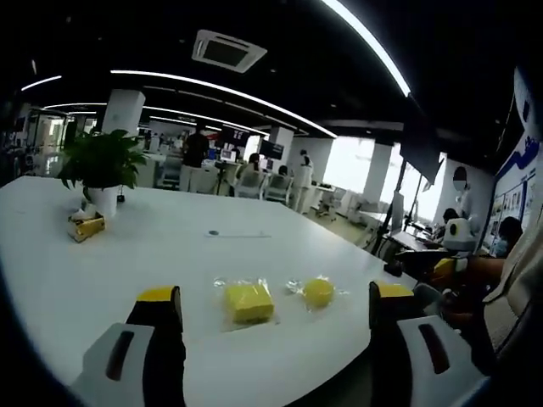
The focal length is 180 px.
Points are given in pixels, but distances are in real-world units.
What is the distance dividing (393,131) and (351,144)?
1.999 metres

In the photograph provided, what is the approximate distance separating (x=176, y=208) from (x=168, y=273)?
511 millimetres

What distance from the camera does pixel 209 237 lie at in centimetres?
61.9

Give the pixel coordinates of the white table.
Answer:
(102, 272)

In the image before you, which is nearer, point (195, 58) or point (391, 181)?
point (195, 58)

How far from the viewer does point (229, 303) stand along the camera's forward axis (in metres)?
0.315

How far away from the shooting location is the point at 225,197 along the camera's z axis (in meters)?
1.239

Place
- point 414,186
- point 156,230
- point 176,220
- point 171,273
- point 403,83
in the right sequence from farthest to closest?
1. point 414,186
2. point 403,83
3. point 176,220
4. point 156,230
5. point 171,273

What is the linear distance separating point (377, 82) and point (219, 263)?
3422 millimetres

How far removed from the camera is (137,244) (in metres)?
0.414

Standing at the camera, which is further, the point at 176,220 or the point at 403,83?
the point at 403,83

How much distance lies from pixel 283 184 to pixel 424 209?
3647 millimetres

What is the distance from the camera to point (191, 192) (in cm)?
289.3

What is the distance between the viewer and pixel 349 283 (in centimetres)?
52.3

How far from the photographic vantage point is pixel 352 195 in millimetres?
5079

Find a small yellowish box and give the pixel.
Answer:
(85,227)

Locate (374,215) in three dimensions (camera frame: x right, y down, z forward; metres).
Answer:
(1.432, 0.178, 2.300)

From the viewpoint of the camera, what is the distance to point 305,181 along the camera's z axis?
3.979 meters

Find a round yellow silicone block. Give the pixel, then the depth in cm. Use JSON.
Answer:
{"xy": [318, 292], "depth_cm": 40.1}

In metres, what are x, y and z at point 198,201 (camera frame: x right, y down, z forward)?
(-0.451, -0.012, 0.989)
